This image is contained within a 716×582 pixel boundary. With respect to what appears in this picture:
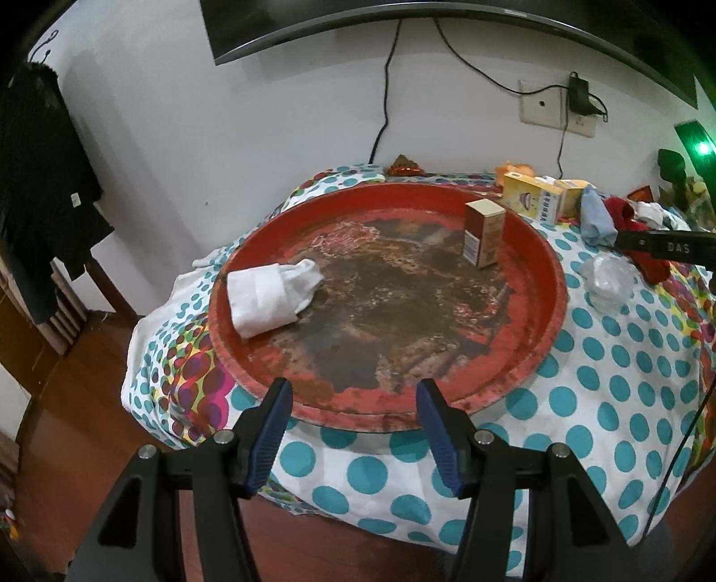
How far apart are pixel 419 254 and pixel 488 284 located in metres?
0.08

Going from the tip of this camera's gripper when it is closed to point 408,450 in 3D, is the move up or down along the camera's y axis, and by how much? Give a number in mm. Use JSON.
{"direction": "down", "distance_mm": 52}

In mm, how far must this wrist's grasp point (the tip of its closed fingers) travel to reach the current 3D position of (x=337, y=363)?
77

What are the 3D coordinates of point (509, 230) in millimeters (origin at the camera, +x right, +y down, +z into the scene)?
(174, -87, 262)

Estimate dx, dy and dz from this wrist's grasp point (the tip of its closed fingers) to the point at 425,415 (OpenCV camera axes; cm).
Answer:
(2.9, 0.8, -2.8)

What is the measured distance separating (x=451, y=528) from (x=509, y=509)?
110 millimetres

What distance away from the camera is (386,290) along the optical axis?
10.01 inches

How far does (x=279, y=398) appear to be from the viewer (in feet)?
0.33

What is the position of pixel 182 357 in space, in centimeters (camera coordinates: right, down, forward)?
(-27.4, 7.8, 37.6)

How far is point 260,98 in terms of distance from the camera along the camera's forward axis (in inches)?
16.25

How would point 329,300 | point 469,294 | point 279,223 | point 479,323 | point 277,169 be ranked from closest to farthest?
1. point 479,323
2. point 469,294
3. point 329,300
4. point 279,223
5. point 277,169

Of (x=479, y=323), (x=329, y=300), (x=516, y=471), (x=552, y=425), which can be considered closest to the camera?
(x=516, y=471)

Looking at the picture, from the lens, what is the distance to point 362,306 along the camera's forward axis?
0.24 m

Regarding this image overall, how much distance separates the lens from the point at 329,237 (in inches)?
13.46

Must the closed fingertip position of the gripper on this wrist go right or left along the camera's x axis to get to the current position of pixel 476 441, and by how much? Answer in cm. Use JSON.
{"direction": "right", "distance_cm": 3.8}

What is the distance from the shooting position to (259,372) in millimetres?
210

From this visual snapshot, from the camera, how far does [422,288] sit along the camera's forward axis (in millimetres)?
248

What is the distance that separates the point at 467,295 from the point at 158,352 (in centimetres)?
50.0

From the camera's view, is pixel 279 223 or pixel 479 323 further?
pixel 279 223

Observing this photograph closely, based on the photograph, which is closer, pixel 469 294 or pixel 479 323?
pixel 479 323

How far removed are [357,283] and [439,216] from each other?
0.17m

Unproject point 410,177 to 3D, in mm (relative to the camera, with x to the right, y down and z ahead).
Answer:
(105, -240, 457)

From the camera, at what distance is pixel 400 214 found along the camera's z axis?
1.171 ft

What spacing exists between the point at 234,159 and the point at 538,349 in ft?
2.17

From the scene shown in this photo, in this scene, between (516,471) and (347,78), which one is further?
(347,78)

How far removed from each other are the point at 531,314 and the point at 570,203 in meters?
0.24

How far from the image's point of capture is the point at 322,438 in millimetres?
164
